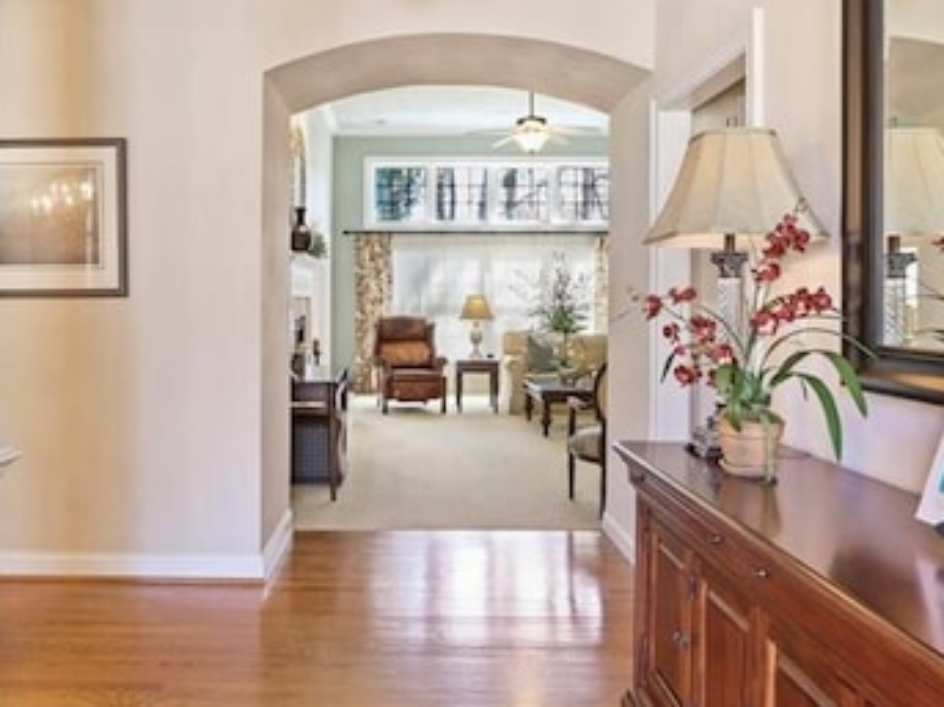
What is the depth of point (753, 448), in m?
1.98
